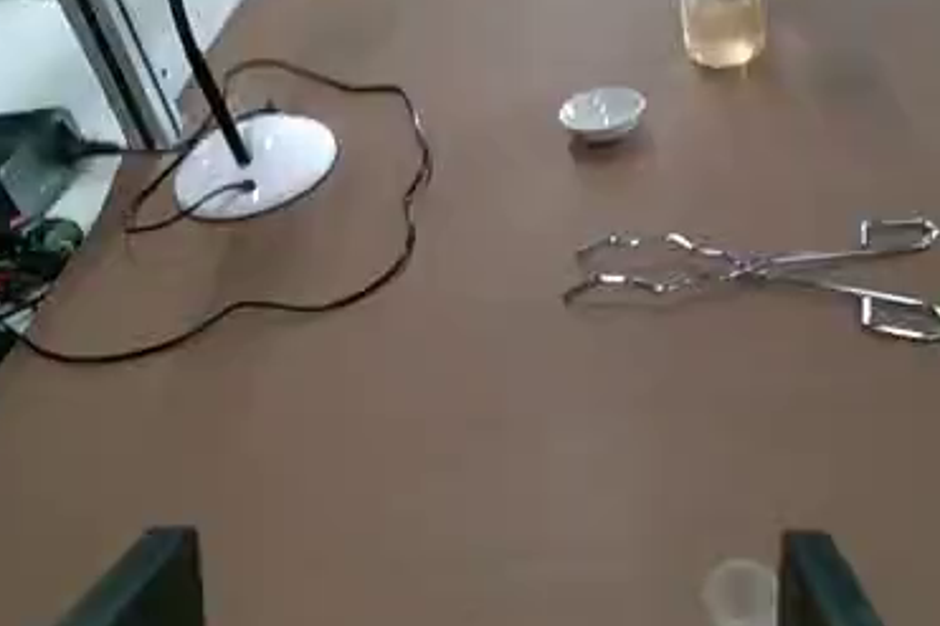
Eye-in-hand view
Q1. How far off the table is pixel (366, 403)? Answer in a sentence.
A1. Its height is 0 mm.

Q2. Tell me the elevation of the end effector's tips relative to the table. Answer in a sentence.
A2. I'd estimate 271 mm.

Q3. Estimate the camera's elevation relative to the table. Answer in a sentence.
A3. It's 399 mm up.

